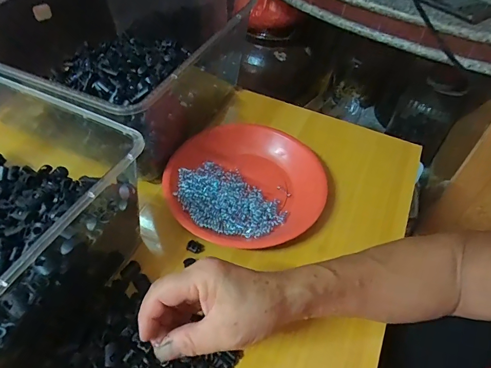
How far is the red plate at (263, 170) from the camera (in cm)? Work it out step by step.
Endpoints: (162, 186), (328, 186)
True size: about 20.7 cm
Apparent size = 328 - 162 = 166 px
Focal length: about 360 px
Distance = focal length * true size / apparent size = 360 * 20.7 / 166 = 44.9 cm
